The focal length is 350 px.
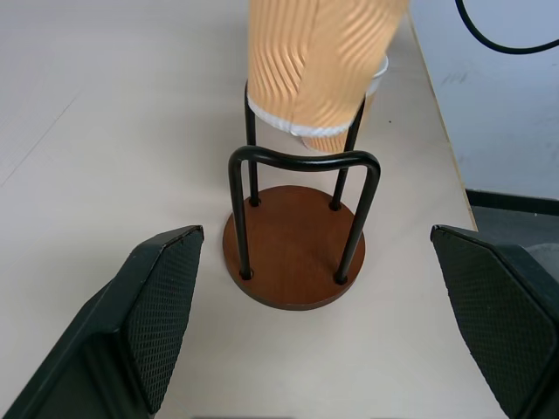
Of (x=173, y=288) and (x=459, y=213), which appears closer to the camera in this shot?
(x=173, y=288)

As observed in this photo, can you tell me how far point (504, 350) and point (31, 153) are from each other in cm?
37.8

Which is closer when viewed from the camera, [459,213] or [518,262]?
[518,262]

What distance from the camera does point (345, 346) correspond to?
0.217 m

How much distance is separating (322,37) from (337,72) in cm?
1.7

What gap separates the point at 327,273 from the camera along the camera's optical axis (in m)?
0.238

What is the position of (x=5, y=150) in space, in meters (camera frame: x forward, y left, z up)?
(0.316, 0.255, 0.057)

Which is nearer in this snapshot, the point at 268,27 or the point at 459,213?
the point at 268,27

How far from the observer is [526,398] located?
0.064 m

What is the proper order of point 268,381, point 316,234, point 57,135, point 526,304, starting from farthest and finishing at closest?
point 57,135 > point 316,234 > point 268,381 > point 526,304

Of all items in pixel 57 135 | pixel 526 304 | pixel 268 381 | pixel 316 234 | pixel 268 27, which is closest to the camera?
pixel 526 304

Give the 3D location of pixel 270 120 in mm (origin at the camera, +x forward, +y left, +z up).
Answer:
(171, 5, 45)

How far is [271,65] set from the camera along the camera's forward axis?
0.150m

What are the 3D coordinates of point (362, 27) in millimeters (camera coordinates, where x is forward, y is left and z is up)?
(132, -32, 71)

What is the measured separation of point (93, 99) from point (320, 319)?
0.328m

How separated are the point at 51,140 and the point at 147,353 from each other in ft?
1.105

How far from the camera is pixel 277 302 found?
225 millimetres

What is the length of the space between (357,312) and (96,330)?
199mm

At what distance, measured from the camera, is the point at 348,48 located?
0.452 feet

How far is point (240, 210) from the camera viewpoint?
18.1 cm

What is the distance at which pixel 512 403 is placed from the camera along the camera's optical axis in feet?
0.222

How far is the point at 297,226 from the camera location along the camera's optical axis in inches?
10.28

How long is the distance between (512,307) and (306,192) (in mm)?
219
